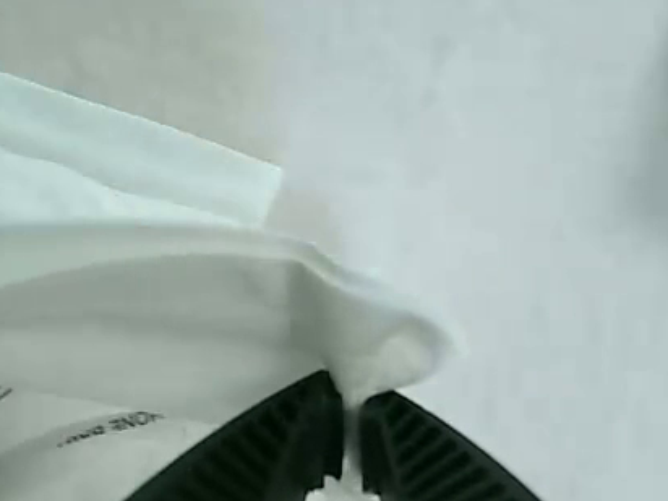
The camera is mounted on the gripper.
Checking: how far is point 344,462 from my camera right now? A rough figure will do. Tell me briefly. That's 5 inches.
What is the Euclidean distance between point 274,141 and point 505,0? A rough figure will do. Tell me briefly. About 3 inches.
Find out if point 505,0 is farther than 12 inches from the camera No
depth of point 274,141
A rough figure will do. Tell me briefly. 8 inches.
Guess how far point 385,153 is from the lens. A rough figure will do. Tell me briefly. 8 inches from the camera.
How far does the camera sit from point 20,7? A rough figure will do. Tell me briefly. It's roughly 8 inches from the lens.
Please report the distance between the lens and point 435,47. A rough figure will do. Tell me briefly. Point 435,47 sits about 8 inches away.
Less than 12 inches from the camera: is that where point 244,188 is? Yes
